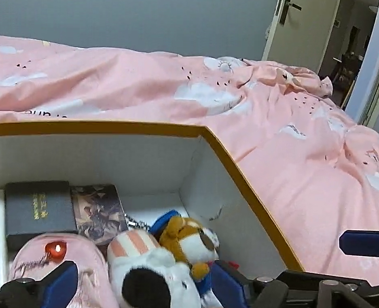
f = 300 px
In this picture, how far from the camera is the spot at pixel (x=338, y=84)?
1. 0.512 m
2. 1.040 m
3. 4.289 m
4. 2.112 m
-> 3
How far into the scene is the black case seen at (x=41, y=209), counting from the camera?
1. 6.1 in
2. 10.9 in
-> 2
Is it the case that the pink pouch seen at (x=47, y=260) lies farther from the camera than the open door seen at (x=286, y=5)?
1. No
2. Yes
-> 1
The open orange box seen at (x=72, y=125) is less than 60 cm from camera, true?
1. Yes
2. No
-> 1
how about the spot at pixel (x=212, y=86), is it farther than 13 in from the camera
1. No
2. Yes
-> 2
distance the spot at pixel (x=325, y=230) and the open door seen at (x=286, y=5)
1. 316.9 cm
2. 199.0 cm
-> 2
